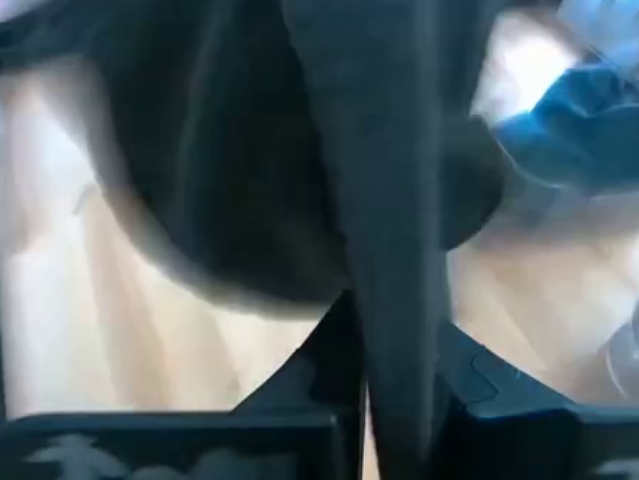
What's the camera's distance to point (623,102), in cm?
37.9 cm

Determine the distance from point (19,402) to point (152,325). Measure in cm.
9.2 cm

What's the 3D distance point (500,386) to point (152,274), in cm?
34.6 cm

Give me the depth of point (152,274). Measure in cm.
37.2 cm

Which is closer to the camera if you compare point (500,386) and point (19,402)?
point (500,386)

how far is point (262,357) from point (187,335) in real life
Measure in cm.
5.7 cm

